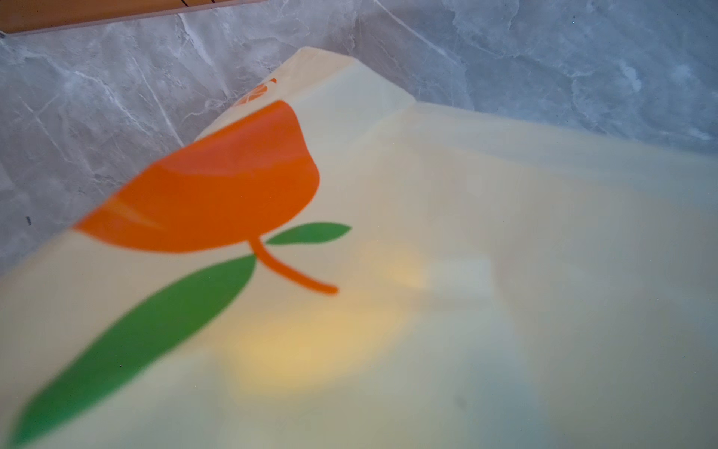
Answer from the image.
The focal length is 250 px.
Tell me how far into the scene the surface at [201, 118] sits, measured from the camera.
roughly 26.6 centimetres
distance from camera to the surface at [422, 16]?
roughly 22.7 centimetres
The surface at [51, 104] and the surface at [429, 61]: distance?
roughly 45.3 centimetres
Measure the surface at [201, 118] to the surface at [126, 178], straight line.
roughly 10.9 centimetres
What distance is there between the surface at [422, 16] and the surface at [190, 48]?
roughly 24.6 centimetres
